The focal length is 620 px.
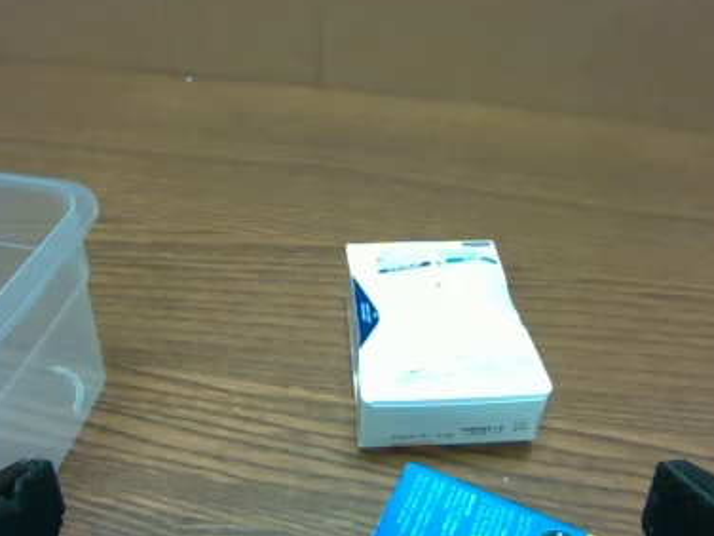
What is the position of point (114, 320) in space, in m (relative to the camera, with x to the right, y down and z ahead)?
(-0.129, 0.028, 0.324)

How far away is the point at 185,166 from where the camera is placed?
1.500 feet

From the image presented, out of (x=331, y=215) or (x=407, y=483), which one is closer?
(x=407, y=483)

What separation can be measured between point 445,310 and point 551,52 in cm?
35.8

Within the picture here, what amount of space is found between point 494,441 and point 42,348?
0.630ft

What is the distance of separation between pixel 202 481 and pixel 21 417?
0.076 metres

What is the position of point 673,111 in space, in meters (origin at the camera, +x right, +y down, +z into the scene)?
(0.289, -0.143, 0.567)

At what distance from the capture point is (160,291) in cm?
34.5

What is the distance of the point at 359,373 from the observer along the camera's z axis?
258 mm

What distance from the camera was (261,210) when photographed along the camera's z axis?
41.7cm

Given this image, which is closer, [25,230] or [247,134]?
[25,230]

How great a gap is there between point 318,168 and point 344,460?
0.257m

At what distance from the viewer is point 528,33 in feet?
1.772

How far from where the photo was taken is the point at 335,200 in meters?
0.434

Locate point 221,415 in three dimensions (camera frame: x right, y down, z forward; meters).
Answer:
(-0.062, 0.068, 0.281)

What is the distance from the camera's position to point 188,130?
1.660 ft

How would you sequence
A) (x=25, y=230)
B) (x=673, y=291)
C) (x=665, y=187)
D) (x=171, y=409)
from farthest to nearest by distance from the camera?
(x=665, y=187) > (x=673, y=291) > (x=171, y=409) > (x=25, y=230)

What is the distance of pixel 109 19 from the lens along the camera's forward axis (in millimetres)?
573

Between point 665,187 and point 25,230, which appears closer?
point 25,230

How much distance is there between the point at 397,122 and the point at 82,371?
0.361 metres

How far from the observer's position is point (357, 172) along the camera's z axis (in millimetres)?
465

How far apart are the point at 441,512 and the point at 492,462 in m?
0.059

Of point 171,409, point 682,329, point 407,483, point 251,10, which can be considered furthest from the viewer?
point 251,10
